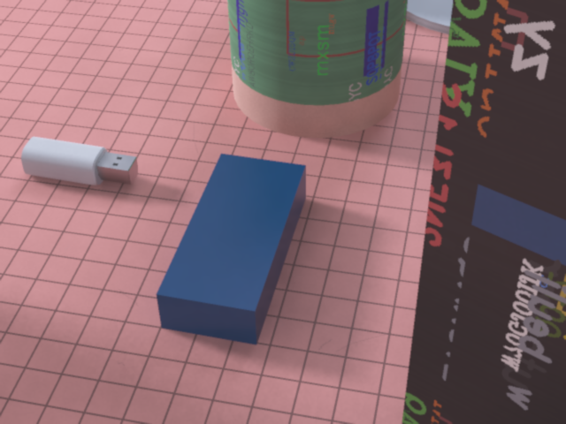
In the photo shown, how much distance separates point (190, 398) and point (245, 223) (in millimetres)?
59

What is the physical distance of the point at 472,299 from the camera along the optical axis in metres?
0.182

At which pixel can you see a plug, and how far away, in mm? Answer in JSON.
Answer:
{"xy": [77, 162], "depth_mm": 323}

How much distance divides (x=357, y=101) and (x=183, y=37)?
10.0 centimetres

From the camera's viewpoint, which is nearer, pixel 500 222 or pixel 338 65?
pixel 500 222

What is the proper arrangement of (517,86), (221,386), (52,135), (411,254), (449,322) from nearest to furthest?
(517,86) < (449,322) < (221,386) < (411,254) < (52,135)

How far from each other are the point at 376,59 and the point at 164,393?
0.144 meters

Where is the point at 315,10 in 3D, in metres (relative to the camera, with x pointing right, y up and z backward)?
(0.011, 0.068, -0.312)

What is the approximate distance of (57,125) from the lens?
1.169 feet

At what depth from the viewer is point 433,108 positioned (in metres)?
0.361

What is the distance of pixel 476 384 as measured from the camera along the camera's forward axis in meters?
0.196

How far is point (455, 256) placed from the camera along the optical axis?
0.583 feet

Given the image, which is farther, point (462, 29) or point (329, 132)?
point (329, 132)

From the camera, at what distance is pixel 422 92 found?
1.212 feet

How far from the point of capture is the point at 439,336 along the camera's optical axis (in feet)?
0.636

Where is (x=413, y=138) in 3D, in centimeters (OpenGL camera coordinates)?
(4.9, 2.8, -34.7)

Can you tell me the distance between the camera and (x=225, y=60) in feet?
1.275

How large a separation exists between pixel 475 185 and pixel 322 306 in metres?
0.128
